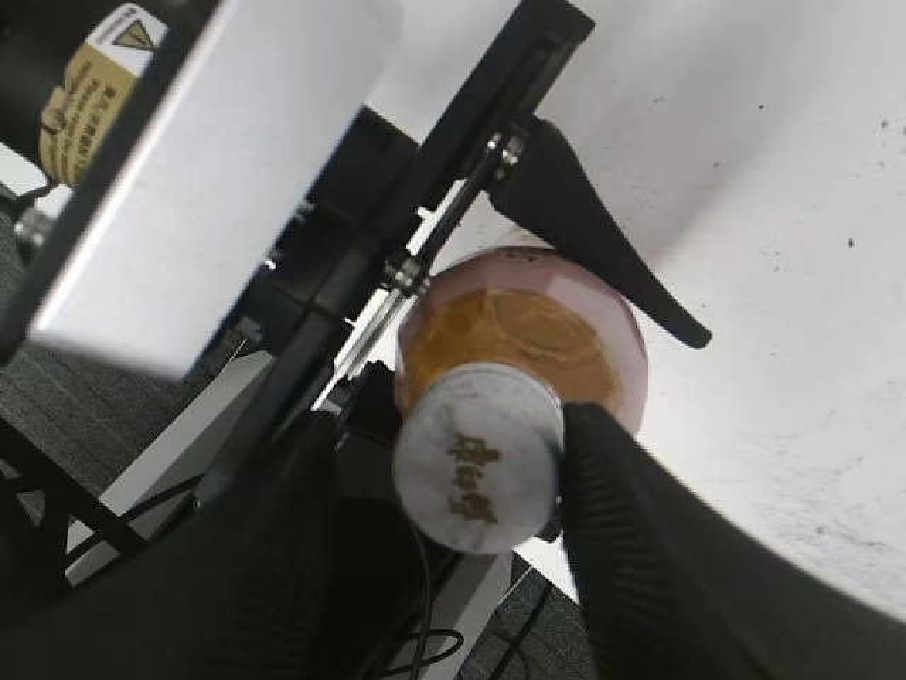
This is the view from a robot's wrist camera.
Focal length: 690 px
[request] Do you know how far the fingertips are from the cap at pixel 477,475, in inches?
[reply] 0.2 in
